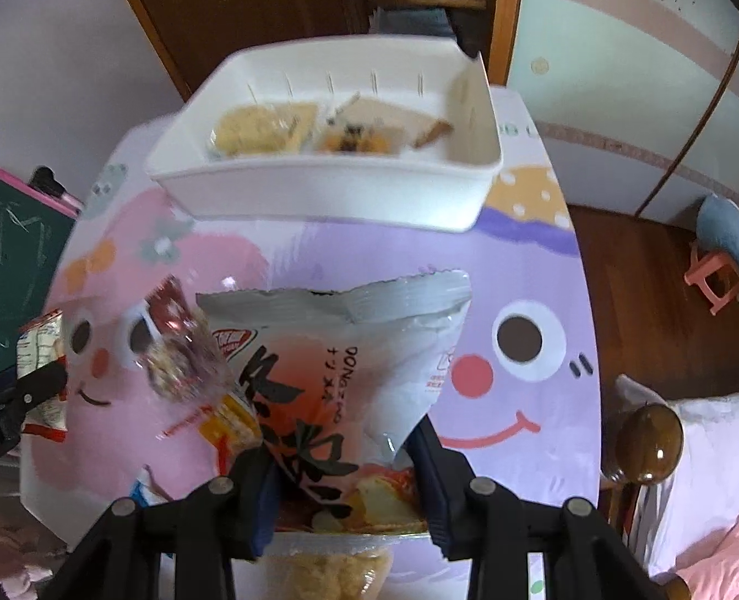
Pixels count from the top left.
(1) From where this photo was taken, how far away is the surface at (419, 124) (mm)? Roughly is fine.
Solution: 337 millimetres
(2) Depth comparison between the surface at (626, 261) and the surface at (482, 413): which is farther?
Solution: The surface at (626, 261)
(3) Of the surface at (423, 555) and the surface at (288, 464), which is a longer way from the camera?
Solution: The surface at (423, 555)
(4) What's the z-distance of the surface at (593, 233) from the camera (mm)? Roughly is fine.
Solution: 1072 millimetres
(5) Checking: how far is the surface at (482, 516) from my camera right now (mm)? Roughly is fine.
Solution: 65 millimetres
